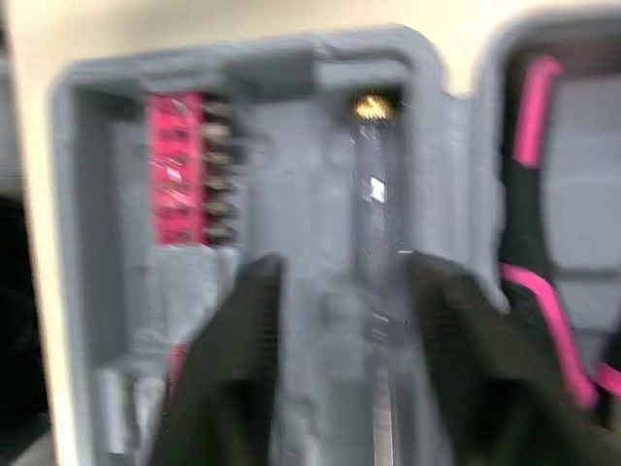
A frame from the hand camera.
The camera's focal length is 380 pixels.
Give the depth of the point at (336, 216) relative to the camera.
(A) 174 mm
(B) 119 mm
B
Compute the depth of the point at (371, 395) in camera coordinates.
(A) 118 mm
(B) 191 mm
A
What's the camera depth reading for the point at (294, 79)?
(A) 209 mm
(B) 383 mm
(C) 114 mm
C
what is distance between the point at (159, 158) and the point at (431, 163)
(A) 130 mm
(B) 83 mm
B
Give me the direct distance from the point at (371, 395) to the point at (286, 38).
(A) 51 mm
(B) 75 mm
(C) 108 mm
C
What depth would a depth sensor at the camera report for the point at (431, 163)?
(A) 58 mm
(B) 191 mm
(C) 105 mm
C
How far does the camera sit from the point at (159, 158)?
(A) 121 mm
(B) 70 mm
A
